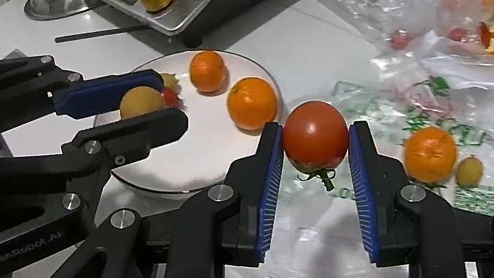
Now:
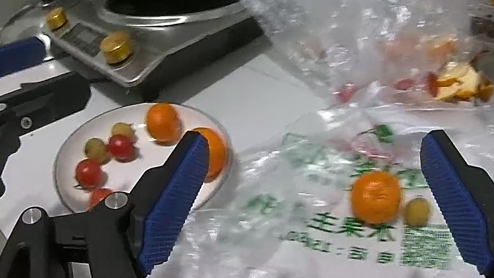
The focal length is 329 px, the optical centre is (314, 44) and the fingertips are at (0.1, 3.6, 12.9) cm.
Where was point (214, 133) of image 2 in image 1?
[263, 82]
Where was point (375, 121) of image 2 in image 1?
[431, 73]
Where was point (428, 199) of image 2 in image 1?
[480, 159]
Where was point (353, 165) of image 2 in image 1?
[405, 118]
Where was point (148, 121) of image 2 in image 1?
[193, 71]
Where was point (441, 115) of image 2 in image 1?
out of view
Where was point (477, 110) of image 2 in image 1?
out of view
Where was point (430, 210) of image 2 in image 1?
[482, 170]
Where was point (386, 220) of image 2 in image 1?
[439, 179]
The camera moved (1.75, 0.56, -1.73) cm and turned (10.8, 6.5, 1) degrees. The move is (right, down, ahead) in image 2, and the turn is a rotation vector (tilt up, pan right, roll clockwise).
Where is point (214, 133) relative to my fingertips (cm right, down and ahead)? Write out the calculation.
In image 1: (263, 82)
Lens distortion: too large to triangulate
Depth ≈ 27.6 cm
Right of the camera ≈ -8.9 cm
Down from the camera ≈ 7.9 cm
From the fingertips = (right, down, depth) - fingertips = (-8.9, 7.9, 27.6) - (0.1, 3.6, 12.9) = (-9.0, 4.3, 14.7) cm
Between the fingers? no
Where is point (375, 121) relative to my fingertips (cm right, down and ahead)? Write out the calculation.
In image 1: (431, 73)
Lens distortion: too large to triangulate
Depth ≈ 30.9 cm
Right of the camera ≈ 6.0 cm
Down from the camera ≈ 7.5 cm
From the fingertips = (right, down, depth) - fingertips = (6.0, 7.5, 30.9) - (0.1, 3.6, 12.9) = (5.9, 3.9, 18.0) cm
Between the fingers? no
